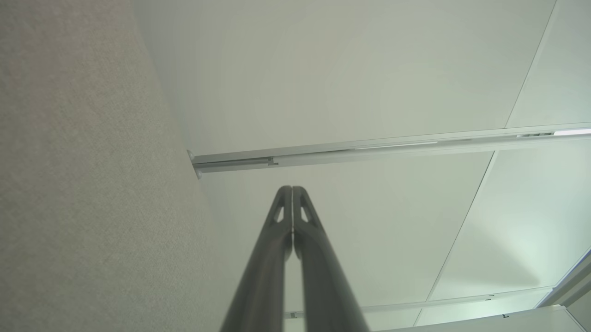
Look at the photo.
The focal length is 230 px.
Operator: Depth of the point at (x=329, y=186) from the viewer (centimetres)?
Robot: 74.9 cm
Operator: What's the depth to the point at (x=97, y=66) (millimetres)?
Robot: 213 mm
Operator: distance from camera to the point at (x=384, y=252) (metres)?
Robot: 0.934 m
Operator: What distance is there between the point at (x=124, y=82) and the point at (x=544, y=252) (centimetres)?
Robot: 157.9 cm
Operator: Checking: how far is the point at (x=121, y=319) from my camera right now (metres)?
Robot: 0.204 m
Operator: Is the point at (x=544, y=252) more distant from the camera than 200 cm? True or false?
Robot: false
